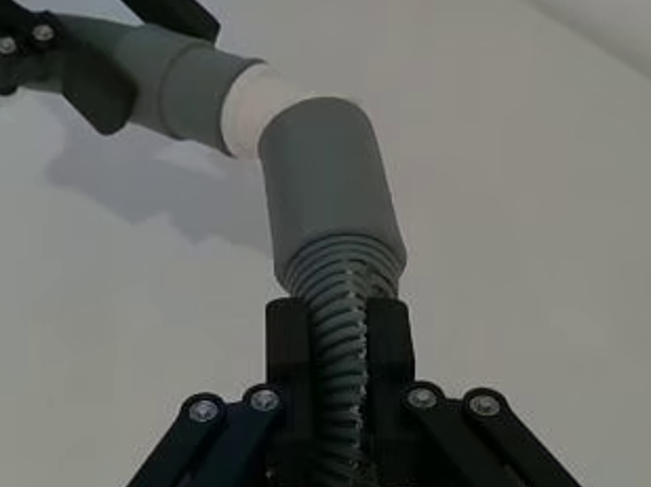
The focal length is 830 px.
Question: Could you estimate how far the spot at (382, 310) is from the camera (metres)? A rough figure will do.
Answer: ~0.16 m

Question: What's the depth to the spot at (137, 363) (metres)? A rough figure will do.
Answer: ~0.30 m

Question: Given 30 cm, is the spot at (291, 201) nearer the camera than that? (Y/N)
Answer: Y

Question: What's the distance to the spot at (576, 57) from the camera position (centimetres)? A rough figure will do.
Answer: ~45 cm

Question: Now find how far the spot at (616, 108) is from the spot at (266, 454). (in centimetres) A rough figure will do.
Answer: ~34 cm

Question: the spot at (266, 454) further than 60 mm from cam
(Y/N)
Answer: Y

